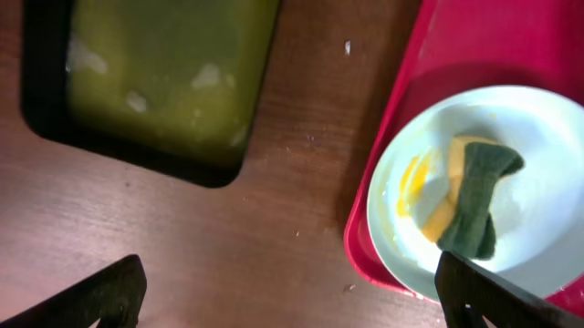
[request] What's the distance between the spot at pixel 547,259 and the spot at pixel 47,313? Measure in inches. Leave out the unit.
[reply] 13.1
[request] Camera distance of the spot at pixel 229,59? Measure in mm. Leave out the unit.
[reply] 247
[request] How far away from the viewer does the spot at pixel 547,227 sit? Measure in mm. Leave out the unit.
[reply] 246
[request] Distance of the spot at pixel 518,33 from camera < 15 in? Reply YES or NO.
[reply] YES
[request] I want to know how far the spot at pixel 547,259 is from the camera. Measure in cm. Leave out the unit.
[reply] 25.0
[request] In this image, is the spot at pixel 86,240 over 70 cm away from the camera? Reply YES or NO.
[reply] NO
